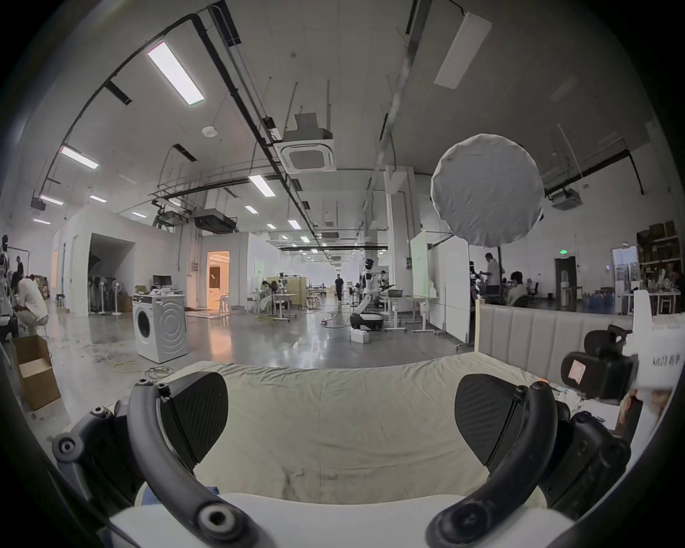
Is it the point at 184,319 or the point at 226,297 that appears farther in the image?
the point at 226,297

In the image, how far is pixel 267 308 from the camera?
6.449 m

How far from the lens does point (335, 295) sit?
763.4 cm

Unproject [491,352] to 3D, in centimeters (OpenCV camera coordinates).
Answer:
(96.5, 50.5, 103.2)

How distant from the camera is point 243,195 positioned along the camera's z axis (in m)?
7.012

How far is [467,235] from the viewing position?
1335 mm

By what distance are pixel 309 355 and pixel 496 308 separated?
2417 millimetres

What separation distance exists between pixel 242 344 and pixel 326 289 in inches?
187.93

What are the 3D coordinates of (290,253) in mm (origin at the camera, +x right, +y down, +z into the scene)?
(-2064, -846, 7845)

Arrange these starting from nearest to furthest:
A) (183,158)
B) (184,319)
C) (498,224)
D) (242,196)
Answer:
(498,224), (184,319), (183,158), (242,196)

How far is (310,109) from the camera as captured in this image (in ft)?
12.751

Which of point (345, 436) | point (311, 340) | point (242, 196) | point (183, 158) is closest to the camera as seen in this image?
point (345, 436)

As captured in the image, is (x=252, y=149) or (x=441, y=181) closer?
(x=441, y=181)

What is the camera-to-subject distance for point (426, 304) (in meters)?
4.534

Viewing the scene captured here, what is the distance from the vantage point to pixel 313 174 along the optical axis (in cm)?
686.5

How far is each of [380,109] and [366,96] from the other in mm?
543

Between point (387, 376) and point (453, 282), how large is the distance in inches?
107.28

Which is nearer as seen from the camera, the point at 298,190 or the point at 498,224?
the point at 498,224

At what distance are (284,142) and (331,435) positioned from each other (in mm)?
3632

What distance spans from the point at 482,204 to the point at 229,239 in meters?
7.849

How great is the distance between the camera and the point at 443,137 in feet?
14.842

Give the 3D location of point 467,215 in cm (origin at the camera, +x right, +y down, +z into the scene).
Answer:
(89.6, -42.7, 124.0)

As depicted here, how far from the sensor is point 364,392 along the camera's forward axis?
85.4 cm
